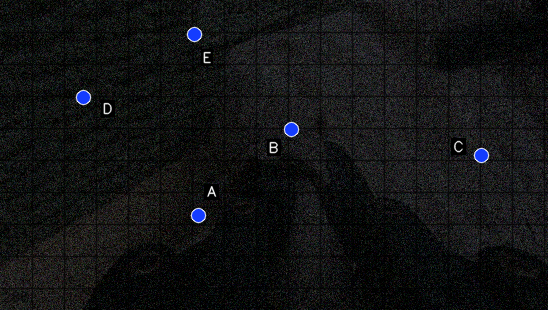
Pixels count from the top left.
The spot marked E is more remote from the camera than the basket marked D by 0.8 inches.
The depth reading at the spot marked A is 6.3 inches.
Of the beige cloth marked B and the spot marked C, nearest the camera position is the beige cloth marked B.
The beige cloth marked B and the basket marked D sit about 3.3 inches from each other.
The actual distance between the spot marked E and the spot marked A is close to 3.8 inches.
